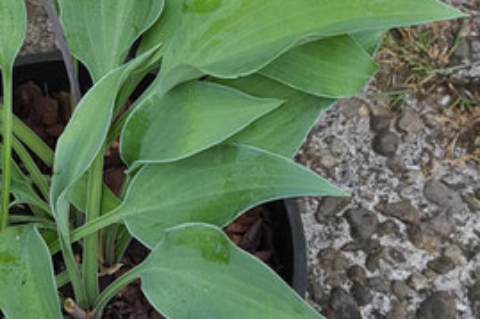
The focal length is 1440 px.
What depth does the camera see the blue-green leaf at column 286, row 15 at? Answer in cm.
66.7
